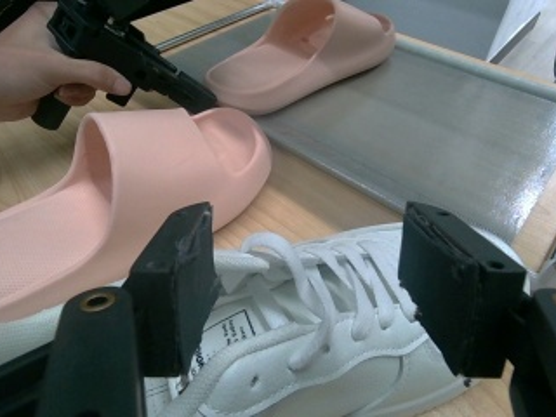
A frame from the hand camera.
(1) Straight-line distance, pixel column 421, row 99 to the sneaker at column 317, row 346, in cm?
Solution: 34.7 centimetres
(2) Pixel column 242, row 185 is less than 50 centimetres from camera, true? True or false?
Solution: true
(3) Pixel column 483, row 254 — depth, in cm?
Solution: 7.6 centimetres
